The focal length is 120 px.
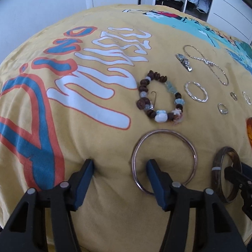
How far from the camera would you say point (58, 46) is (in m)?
0.192

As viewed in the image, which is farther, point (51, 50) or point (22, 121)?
point (51, 50)

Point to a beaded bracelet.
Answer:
[159,99]

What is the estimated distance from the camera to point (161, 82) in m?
0.147

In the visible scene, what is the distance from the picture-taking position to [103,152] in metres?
0.100

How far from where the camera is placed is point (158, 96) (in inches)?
5.34

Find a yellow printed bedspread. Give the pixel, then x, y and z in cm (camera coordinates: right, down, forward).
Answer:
[103, 147], at (-2.0, 1.9, 10.2)

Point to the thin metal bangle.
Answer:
(165, 131)

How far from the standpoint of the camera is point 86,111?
0.370ft

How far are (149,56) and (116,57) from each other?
58mm

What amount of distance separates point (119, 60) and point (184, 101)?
4.28 inches

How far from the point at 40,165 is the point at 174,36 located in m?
0.389

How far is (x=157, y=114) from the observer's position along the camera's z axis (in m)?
0.121

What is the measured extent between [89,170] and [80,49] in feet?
0.652

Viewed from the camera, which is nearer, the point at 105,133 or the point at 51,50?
the point at 105,133

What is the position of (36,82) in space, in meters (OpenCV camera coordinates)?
(-0.136, -0.069, 0.134)

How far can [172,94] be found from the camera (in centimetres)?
14.0

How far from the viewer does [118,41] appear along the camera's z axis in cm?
19.6

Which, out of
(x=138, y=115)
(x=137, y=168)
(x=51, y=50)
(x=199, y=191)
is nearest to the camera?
(x=199, y=191)

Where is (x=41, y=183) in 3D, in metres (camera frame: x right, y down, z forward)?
(-0.080, 0.054, 0.083)
